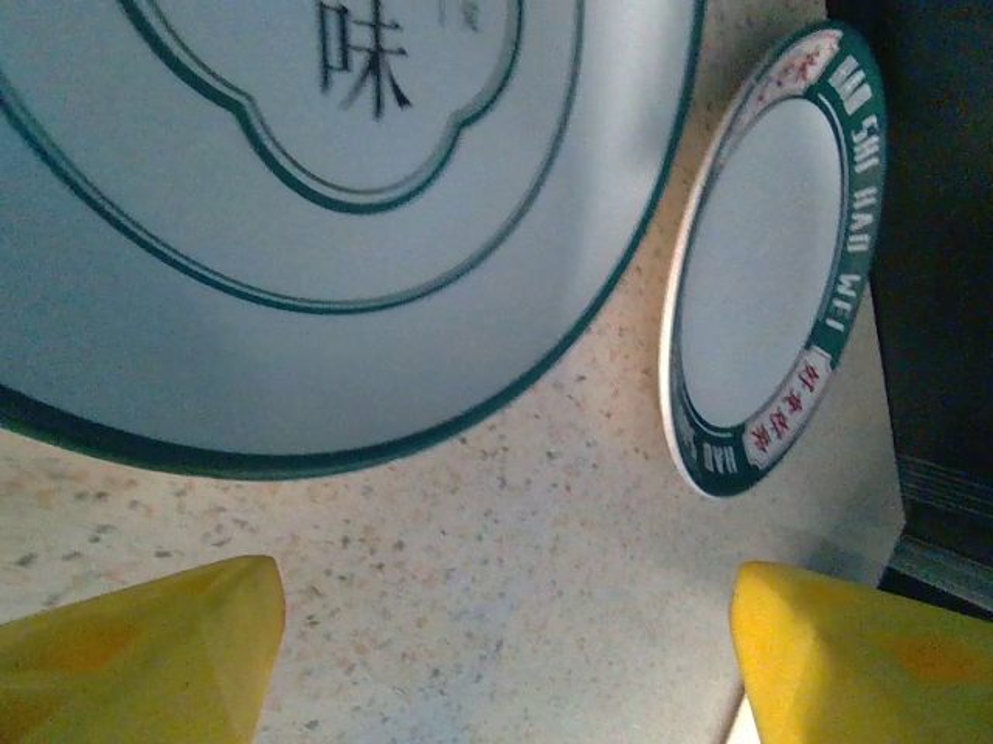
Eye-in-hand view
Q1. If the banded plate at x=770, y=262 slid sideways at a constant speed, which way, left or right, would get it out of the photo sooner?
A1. right

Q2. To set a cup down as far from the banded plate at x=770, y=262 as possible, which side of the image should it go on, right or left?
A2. left

